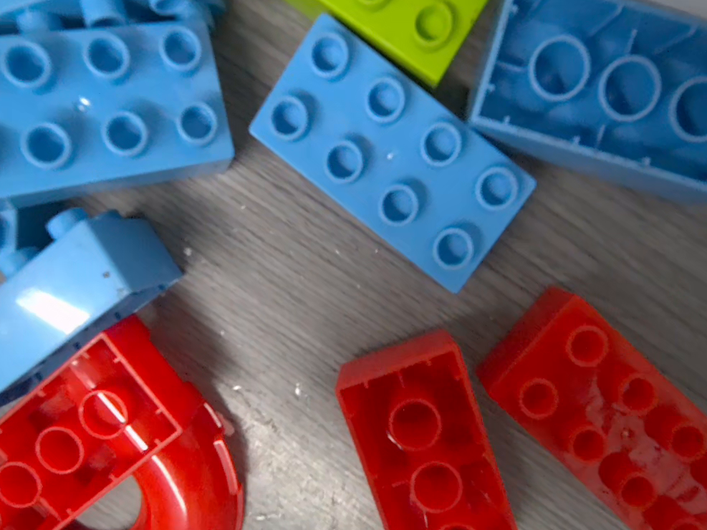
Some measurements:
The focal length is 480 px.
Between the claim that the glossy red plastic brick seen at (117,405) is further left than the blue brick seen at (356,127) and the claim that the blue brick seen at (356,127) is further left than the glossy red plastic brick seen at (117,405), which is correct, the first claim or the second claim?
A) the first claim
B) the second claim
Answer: A
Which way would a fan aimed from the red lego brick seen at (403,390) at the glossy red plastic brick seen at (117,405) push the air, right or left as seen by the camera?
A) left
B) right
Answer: A
